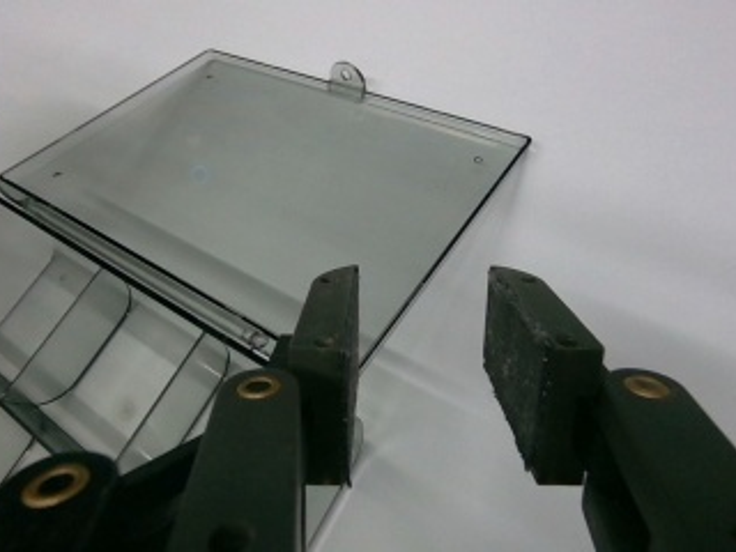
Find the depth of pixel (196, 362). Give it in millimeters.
195 mm
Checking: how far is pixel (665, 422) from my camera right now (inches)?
2.4 in
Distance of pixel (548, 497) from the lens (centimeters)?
14.5 cm
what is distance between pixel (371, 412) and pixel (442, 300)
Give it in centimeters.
4.7 cm
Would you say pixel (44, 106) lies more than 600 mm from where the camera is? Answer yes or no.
No
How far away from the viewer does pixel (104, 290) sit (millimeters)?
223 mm
